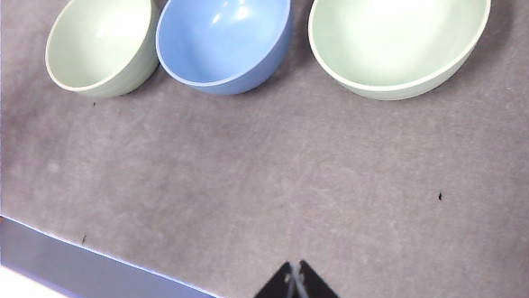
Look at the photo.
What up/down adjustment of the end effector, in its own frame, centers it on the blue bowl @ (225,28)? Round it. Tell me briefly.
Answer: Shift 3 inches up.
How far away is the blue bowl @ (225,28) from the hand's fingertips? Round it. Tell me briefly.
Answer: The blue bowl @ (225,28) sits 14 inches from the gripper's fingertips.
